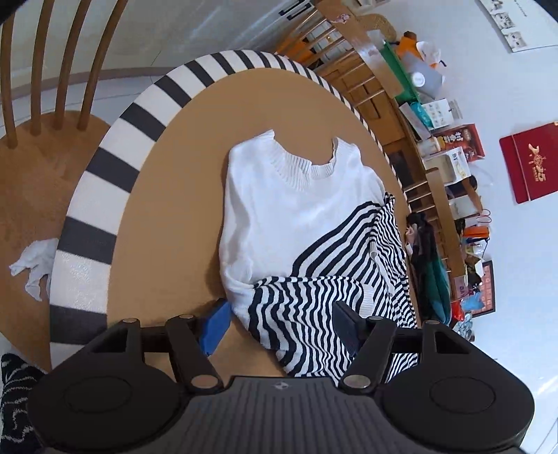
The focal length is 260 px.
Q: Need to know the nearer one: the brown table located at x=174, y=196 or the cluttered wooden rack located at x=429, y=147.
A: The brown table
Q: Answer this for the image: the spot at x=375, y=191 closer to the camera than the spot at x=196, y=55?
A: Yes
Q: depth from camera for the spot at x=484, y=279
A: 1.292 m
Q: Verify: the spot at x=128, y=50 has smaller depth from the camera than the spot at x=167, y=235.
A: No
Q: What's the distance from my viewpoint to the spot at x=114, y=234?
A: 0.130 m
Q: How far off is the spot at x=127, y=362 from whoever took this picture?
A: 0.062 m
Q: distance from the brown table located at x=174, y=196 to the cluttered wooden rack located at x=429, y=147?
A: 1.096 m
